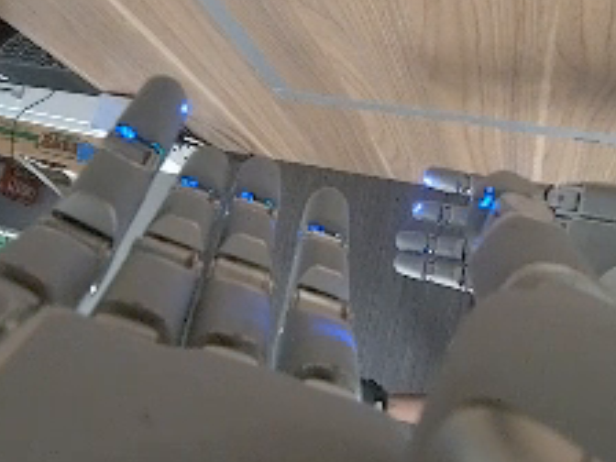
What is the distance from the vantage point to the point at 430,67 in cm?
45.9

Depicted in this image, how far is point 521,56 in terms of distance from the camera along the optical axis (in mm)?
407

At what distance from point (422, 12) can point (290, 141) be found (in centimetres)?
36.1

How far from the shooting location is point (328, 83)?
0.538 m

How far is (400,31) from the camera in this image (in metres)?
0.420

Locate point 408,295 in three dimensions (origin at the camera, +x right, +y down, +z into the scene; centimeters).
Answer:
(32.3, 18.6, 191.3)

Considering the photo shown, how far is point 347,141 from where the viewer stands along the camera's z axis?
0.677 meters

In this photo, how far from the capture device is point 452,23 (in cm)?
39.1

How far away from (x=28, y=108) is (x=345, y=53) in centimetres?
164.4

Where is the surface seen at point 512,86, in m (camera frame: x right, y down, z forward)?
(0.156, -0.101, 0.448)

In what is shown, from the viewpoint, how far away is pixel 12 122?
192.9 cm

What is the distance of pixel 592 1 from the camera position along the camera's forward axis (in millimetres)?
328

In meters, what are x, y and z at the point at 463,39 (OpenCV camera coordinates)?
(0.108, -0.122, 0.407)

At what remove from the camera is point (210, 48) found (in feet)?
1.764
